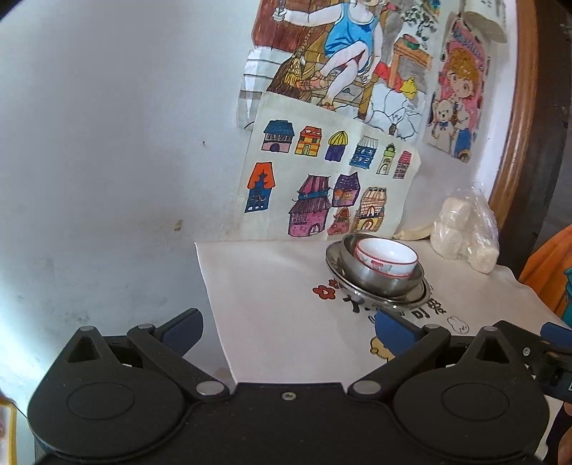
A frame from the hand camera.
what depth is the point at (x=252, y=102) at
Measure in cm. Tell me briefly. Maybe 32.4 cm.
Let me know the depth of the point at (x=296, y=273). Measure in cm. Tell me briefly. Around 38.2 cm.
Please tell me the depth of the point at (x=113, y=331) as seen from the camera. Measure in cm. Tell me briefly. I'd estimate 39.7 cm.
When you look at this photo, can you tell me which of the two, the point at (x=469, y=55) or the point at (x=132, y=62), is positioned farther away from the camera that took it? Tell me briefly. Looks like the point at (x=469, y=55).
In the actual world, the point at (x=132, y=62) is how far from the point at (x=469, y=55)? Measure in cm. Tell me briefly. ~72.6 cm
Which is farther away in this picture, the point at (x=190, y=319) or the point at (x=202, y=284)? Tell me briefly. It would be the point at (x=202, y=284).
